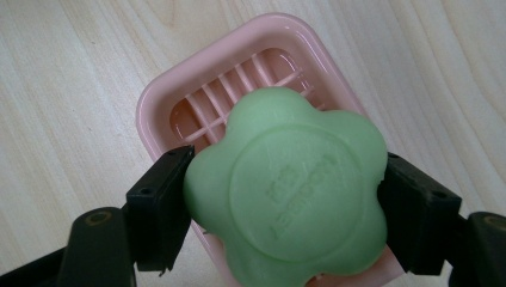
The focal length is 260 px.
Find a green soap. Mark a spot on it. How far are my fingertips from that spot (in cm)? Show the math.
Where the fingertips would meet: at (272, 163), depth ≈ 11.2 cm
Green soap: at (282, 182), depth ≈ 6.9 cm
Forward = object depth - fingertip depth = 6.9 - 11.2 = -4.3 cm
Right of the fingertips ≈ -0.1 cm
Down from the fingertips ≈ 0.2 cm
Straight-line distance = sqrt(forward^2 + right^2 + down^2) = sqrt((-4.3)^2 + (-0.1)^2 + 0.2^2) = 4.3 cm
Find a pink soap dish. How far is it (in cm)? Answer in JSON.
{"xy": [230, 63], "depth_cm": 10.8}
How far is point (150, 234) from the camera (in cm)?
6.6
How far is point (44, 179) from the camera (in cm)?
14.3
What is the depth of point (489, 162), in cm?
13.2
